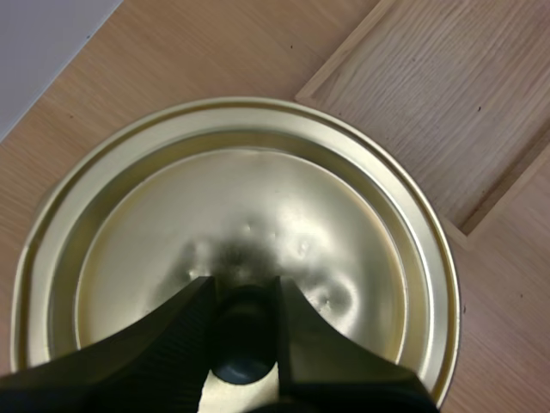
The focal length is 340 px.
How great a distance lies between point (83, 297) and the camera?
14.1 cm

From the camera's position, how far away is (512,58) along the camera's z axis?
0.245m

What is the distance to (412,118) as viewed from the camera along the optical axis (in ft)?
0.800

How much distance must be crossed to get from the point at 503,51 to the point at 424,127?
8.2 centimetres

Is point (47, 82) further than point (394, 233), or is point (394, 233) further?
point (47, 82)

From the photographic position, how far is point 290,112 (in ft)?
0.445

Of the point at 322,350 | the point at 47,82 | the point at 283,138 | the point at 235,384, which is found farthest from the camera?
the point at 47,82

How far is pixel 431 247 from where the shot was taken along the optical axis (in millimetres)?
136

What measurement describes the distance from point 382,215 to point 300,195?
36mm

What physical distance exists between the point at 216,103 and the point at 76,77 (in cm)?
17.9

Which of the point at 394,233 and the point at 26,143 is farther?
the point at 26,143

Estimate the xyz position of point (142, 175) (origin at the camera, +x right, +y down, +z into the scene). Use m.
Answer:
(-0.058, -0.013, 0.140)

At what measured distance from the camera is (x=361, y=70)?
24.2 cm

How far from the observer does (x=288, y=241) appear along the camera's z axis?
0.476 feet

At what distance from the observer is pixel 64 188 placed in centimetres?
13.1

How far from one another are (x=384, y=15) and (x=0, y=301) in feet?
1.164

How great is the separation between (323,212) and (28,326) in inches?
4.93

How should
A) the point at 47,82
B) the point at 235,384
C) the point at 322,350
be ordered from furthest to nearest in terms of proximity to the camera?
the point at 47,82
the point at 235,384
the point at 322,350

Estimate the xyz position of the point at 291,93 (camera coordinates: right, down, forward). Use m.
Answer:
(0.008, -0.084, 0.250)

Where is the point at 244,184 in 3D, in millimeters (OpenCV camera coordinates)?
(-16, -9, 144)

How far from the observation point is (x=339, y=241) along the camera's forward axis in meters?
0.145

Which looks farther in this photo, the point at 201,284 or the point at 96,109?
the point at 96,109

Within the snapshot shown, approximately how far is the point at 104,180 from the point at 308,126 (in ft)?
0.280
